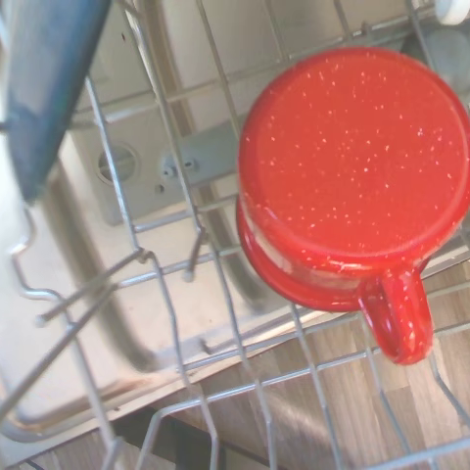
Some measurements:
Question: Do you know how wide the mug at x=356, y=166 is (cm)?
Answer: Around 7.5 centimetres, I'd say.

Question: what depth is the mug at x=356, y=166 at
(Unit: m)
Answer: Depth: 0.195 metres.

